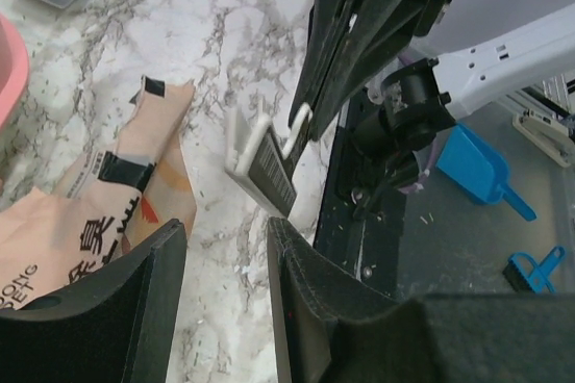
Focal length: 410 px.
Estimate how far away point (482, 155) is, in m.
0.685
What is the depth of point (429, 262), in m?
0.551
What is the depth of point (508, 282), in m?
0.605
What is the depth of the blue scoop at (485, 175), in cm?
68.5
